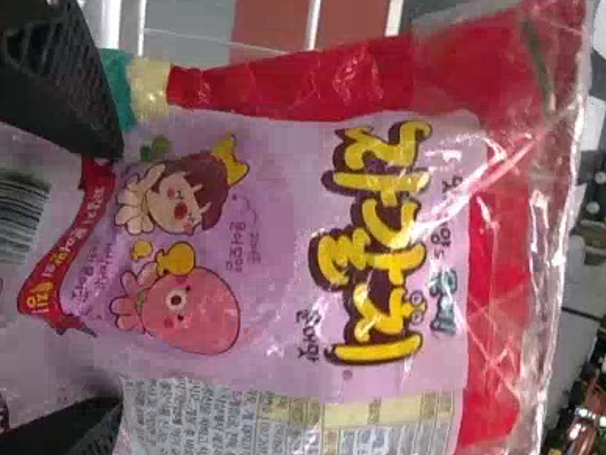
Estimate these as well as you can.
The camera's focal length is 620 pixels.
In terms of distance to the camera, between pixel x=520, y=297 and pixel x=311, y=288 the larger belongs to pixel x=520, y=297.
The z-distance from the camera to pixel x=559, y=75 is seventeen centimetres.
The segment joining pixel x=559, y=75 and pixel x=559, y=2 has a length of two centimetres.
